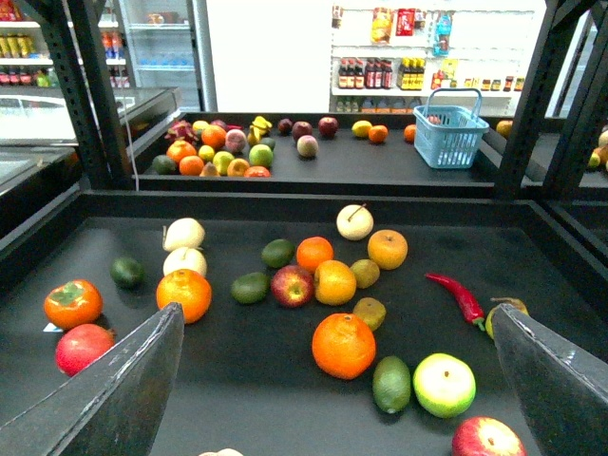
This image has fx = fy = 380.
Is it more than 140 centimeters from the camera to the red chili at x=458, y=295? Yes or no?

no

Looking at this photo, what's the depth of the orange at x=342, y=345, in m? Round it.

0.56 meters from the camera.

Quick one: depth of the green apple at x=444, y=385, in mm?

I'd estimate 526 millimeters.

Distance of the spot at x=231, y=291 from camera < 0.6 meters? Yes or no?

no

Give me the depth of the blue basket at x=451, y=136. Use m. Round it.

It's roughly 1.30 meters from the lens.

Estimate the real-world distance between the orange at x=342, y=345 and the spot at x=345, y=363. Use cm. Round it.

Just about 3 centimeters.

